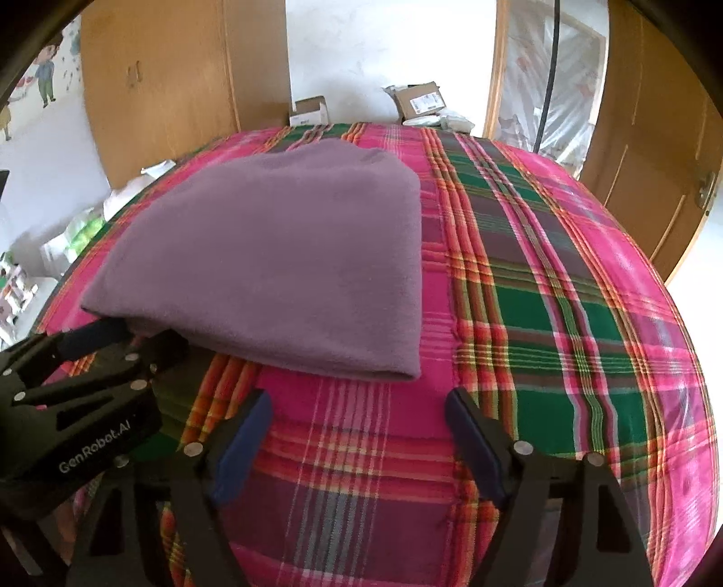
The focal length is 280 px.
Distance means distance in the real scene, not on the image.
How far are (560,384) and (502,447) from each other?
8.1 cm

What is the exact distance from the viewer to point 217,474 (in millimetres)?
61

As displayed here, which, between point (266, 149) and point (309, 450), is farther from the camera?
point (266, 149)

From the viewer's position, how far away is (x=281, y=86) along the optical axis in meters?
0.89

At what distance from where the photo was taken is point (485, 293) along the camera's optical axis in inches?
6.35

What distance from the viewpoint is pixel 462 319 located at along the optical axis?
14.9 centimetres

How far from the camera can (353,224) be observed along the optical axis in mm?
141

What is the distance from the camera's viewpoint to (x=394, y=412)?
117 mm

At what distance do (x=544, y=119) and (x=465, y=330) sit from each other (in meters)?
1.83

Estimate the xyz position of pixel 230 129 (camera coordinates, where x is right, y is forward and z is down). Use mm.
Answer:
(-426, 697, -625)

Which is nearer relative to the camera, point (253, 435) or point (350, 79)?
point (253, 435)

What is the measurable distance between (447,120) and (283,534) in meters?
1.26

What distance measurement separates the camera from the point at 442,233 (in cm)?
20.1

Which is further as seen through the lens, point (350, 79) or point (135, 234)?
point (350, 79)

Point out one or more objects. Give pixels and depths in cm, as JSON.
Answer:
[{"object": "cloth", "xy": [280, 262], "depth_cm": 12.8}]

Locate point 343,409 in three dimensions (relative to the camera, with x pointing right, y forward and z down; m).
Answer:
(-0.007, 0.118, 0.041)

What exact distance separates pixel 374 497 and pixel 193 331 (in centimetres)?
10.8

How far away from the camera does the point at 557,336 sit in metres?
0.14
